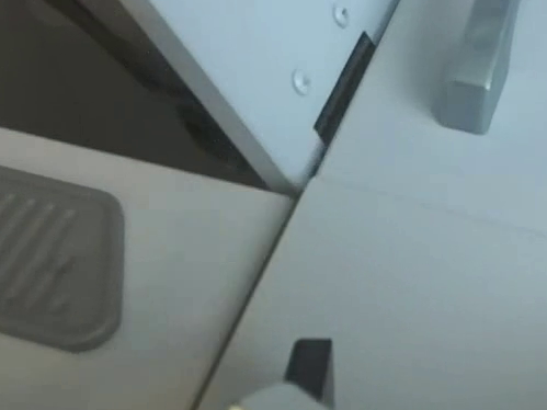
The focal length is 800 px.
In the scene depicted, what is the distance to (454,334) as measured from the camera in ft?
0.629

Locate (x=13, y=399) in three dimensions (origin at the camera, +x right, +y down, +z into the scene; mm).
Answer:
(-58, 45, 192)

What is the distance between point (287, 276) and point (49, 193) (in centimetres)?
7.1

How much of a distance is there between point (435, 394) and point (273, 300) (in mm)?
47

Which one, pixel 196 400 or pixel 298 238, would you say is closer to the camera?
pixel 196 400

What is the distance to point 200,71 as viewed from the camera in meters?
0.203

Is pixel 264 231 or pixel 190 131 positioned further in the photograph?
pixel 190 131

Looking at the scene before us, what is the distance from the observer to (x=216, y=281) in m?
0.206

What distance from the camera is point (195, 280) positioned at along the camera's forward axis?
0.679ft

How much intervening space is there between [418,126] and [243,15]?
59 millimetres

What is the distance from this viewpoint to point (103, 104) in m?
0.521

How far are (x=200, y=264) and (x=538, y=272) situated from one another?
0.087m

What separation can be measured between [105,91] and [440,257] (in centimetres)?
34.8

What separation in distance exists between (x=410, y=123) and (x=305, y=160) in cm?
3.5

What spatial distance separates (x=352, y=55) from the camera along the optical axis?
0.816 feet

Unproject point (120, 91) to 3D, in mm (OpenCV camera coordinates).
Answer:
(-90, -67, 509)

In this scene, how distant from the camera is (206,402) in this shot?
18.6cm

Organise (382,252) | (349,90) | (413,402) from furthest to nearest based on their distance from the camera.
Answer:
(349,90) > (382,252) > (413,402)

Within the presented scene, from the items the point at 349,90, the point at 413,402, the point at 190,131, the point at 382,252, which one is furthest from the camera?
the point at 190,131

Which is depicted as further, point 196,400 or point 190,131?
point 190,131

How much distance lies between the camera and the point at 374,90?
0.804 feet

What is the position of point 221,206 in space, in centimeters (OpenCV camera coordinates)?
(-1.3, 0.1, 22.1)

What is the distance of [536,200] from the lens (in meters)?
0.214
